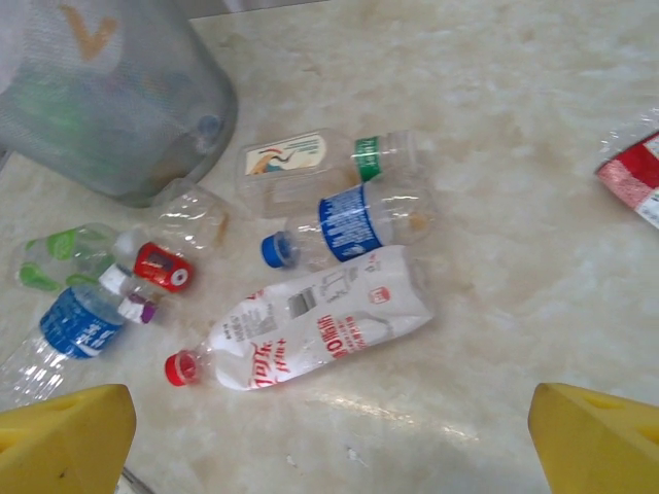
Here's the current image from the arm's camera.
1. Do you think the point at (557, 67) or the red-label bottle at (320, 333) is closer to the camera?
The red-label bottle at (320, 333) is in front.
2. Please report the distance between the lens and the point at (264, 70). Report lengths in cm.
It's about 50.1 centimeters away.
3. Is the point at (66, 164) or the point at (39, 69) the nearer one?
It looks like the point at (39, 69) is nearer.
